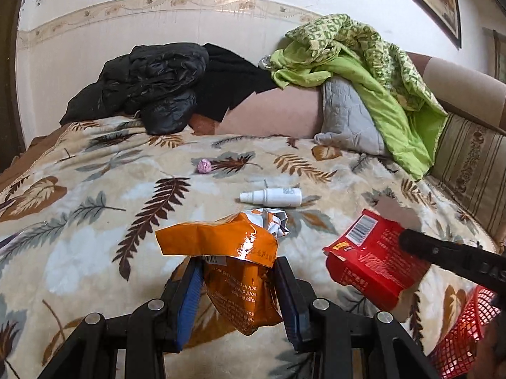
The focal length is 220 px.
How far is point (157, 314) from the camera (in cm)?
7.0
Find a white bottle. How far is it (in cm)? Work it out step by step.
Location: (272, 196)
Opposite edges: (240, 197), (302, 197)
Size in the image = 302 - 240 = 62 px
True size ≈ 9.9 cm
Depth = focal length × true size / size in the image = 220 × 9.9 / 62 = 35.1 cm
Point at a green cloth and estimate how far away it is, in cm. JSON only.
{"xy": [333, 44], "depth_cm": 62.5}
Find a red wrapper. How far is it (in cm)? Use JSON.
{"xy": [367, 258], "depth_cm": 14.9}
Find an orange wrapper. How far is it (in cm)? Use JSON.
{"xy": [236, 247], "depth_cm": 9.6}
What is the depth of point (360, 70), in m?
0.62
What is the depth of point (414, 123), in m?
0.65
